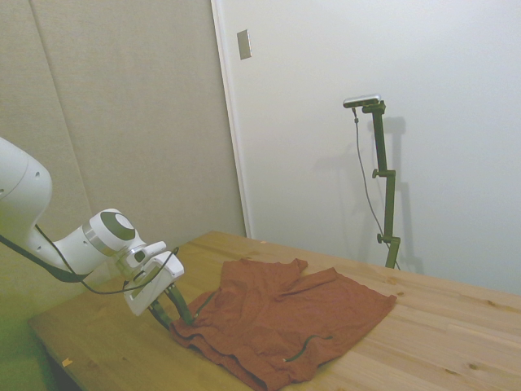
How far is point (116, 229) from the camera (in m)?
0.70
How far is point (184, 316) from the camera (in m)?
0.74
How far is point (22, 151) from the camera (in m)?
0.51
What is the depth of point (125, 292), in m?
0.81
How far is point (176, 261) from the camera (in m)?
0.75
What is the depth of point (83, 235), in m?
0.68
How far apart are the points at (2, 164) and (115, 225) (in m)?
0.27
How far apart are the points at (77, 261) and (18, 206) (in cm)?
21.4
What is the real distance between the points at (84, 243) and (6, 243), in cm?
14.0
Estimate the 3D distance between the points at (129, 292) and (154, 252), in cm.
14.9
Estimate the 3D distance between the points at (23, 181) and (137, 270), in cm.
34.6
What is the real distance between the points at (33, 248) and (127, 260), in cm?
19.8
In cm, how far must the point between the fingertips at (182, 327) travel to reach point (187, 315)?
4.1
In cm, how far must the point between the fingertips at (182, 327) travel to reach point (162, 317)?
5.8
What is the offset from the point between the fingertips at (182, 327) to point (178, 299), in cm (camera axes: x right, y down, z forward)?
-0.7, -7.0, -1.2
